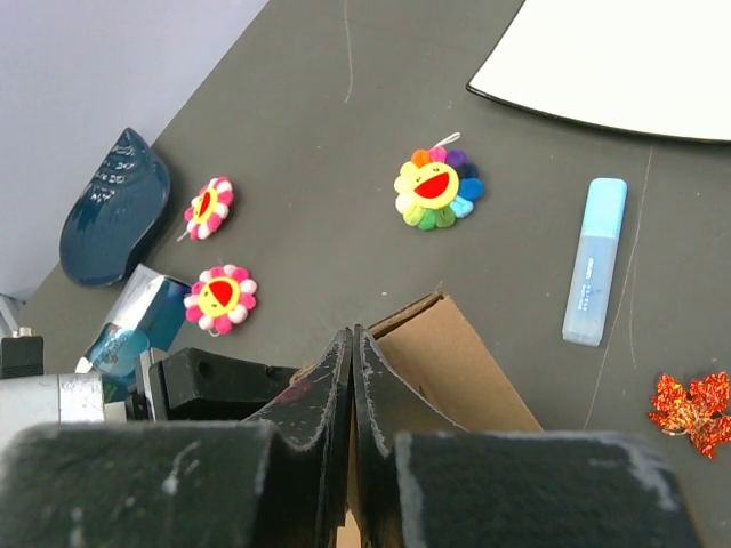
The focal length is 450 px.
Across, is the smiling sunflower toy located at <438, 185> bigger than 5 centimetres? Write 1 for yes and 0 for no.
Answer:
1
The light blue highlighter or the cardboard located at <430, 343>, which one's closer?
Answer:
Looks like the cardboard.
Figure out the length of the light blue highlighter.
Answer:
Probably 11.6 centimetres.
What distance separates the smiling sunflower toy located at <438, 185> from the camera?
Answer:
Maybe 35.9 centimetres.
